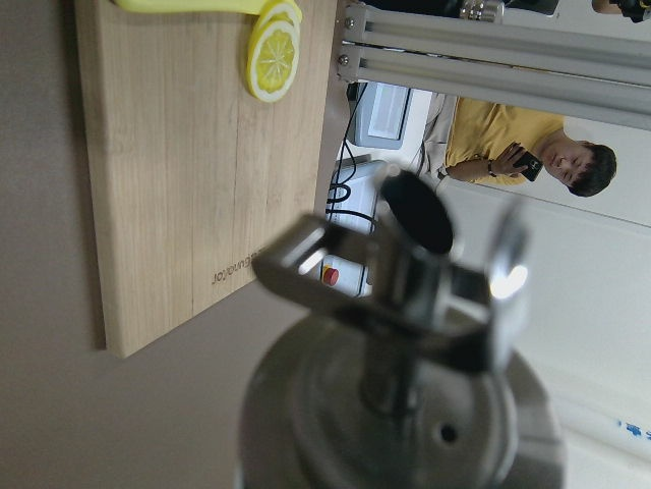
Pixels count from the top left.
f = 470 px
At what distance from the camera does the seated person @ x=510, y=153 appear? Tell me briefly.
Roughly 184.7 cm.
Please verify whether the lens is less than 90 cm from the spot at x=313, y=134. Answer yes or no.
Yes
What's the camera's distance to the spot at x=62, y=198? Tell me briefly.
Maybe 25.3 cm.
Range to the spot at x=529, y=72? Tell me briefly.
I'd say 38.9 cm.
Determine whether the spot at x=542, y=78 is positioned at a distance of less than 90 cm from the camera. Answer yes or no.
Yes
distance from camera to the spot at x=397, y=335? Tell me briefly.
Close to 14.7 cm.
